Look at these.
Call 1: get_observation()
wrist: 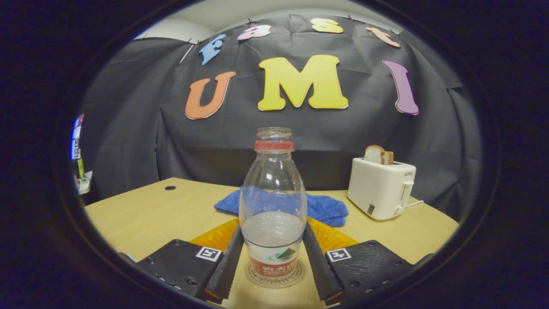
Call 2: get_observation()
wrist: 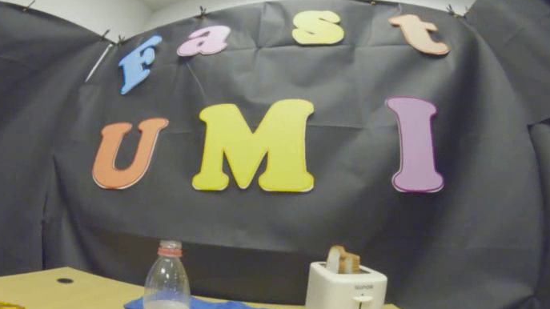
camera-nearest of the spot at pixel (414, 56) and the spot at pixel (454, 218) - the spot at pixel (454, 218)
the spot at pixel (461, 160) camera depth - 559 millimeters
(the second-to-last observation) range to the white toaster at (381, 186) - 253 millimeters
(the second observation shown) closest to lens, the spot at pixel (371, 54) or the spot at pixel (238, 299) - the spot at pixel (238, 299)
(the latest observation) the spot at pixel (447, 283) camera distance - 474 millimeters
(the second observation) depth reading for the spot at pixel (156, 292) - 240 millimeters
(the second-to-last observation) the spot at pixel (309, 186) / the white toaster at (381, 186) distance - 308 millimeters
